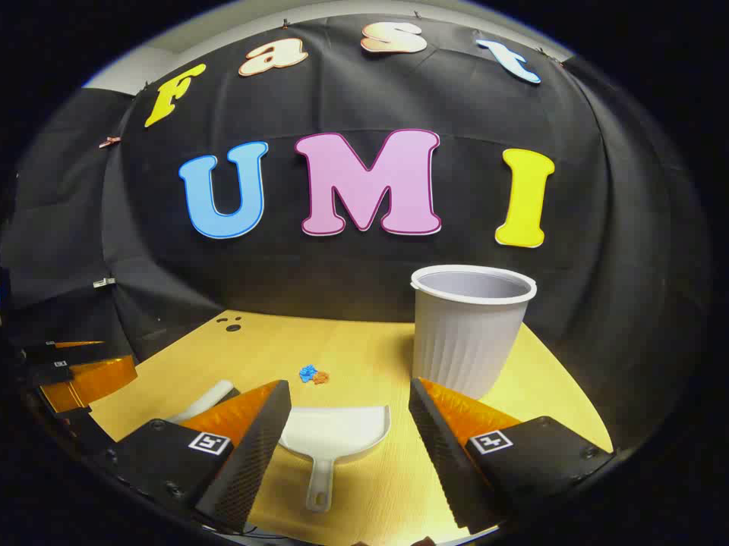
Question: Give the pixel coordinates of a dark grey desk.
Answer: not in this picture

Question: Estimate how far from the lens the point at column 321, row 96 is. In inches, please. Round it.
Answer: 21

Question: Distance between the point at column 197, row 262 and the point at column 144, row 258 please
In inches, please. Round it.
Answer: 10

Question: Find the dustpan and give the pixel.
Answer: column 336, row 434

